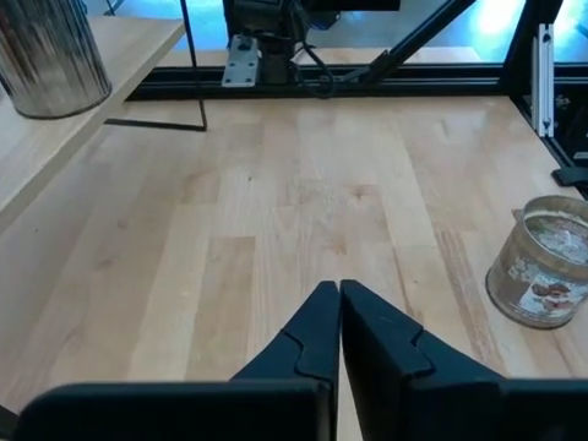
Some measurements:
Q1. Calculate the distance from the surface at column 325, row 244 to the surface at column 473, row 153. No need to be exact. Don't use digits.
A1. Twenty-five centimetres

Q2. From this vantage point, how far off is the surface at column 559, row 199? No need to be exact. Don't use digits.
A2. Thirty-three centimetres

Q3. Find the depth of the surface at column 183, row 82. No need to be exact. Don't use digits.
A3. Sixty-two centimetres

